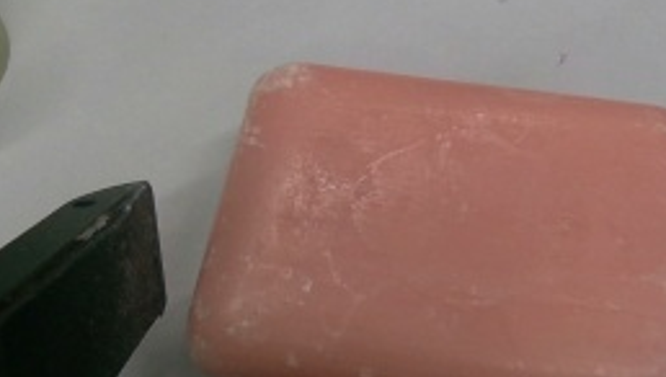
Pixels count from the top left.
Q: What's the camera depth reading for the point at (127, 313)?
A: ~0.082 metres
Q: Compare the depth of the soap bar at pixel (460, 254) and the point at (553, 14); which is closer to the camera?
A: the soap bar at pixel (460, 254)
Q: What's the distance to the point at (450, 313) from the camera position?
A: ~0.074 metres
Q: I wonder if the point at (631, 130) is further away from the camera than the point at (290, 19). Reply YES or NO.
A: NO
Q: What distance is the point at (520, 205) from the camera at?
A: ~0.079 metres
